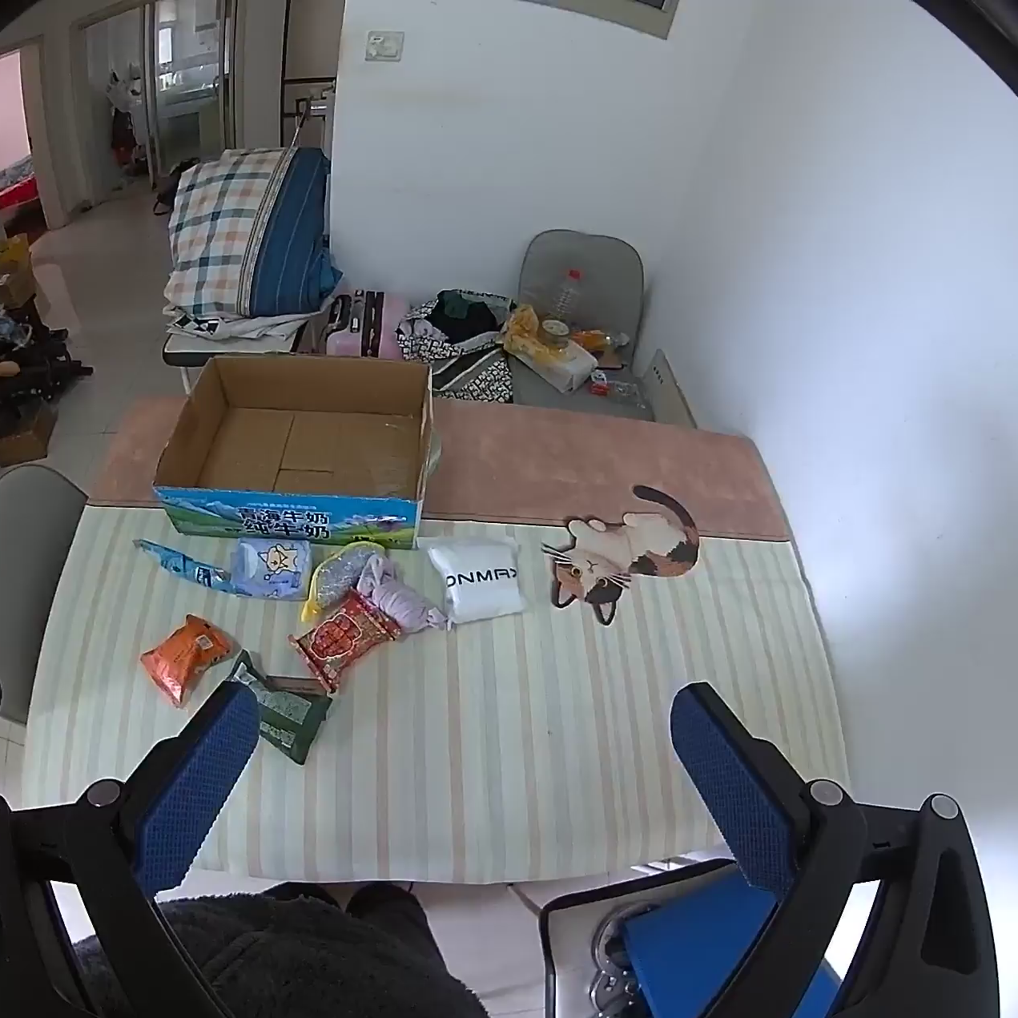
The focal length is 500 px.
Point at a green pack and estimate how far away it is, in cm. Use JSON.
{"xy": [285, 714], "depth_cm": 51.5}
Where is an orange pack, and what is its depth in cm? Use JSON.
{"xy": [185, 655], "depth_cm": 51.1}
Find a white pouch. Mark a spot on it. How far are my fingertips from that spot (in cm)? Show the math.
Where the fingertips would meet: pixel (467, 680), depth ≈ 12.9 cm
White pouch: pixel (481, 579), depth ≈ 62.6 cm
Ahead = object depth − fingertip depth = 62.6 − 12.9 = 49.7 cm
Right of the fingertips ≈ 2.3 cm
Down from the fingertips ≈ 0.8 cm
Total distance = √(ahead² + right² + down²) = √(49.7² + 2.3² + 0.8²) = 49.8 cm
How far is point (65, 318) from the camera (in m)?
1.926
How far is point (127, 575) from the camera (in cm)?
57.2
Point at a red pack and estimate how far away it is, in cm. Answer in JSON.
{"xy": [345, 635], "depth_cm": 58.1}
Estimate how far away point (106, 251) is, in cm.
233.1
